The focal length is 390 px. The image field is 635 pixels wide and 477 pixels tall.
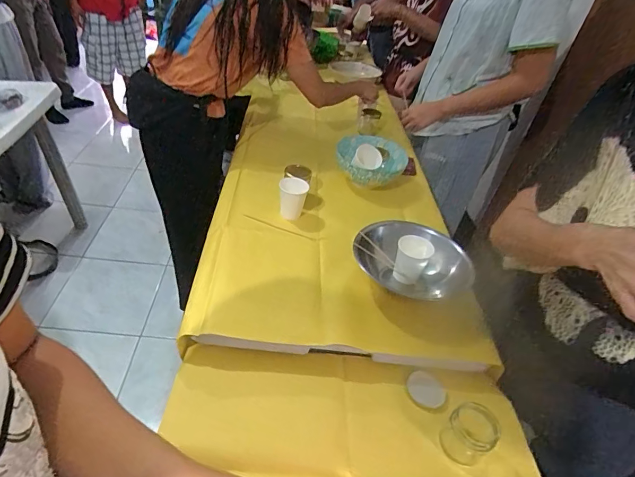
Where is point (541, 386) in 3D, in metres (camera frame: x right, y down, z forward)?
(0.377, 0.252, 0.714)

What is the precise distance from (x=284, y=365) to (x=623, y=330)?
1.715 ft

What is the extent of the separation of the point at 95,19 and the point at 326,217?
2135mm

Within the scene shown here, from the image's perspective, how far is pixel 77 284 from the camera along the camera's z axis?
1.62 meters

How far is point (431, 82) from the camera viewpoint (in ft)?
4.43

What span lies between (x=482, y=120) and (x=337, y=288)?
0.80 meters

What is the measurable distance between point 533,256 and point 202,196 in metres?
0.90

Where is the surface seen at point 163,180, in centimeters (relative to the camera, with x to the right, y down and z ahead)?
(-48.5, -18.1, 119.4)

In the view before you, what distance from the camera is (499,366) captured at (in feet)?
2.52

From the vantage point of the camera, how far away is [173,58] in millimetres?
994

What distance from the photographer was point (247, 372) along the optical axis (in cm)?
70.2

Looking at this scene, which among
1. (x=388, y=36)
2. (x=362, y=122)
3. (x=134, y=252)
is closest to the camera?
(x=362, y=122)

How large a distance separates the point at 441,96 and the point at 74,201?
5.392ft

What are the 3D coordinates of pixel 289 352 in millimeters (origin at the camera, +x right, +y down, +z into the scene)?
(-53, 211, 728)

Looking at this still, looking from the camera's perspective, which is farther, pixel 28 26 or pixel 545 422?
pixel 28 26

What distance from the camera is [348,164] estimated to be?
1.05 metres

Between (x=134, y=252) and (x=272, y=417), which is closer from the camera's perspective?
(x=272, y=417)

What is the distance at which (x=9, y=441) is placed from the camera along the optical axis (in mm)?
183

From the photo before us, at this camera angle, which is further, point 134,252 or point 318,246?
point 134,252

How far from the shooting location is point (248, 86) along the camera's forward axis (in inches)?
65.32

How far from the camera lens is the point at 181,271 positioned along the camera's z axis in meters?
1.29

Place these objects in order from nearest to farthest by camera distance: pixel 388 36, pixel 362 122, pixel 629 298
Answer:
1. pixel 629 298
2. pixel 362 122
3. pixel 388 36

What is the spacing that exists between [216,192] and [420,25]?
1091mm
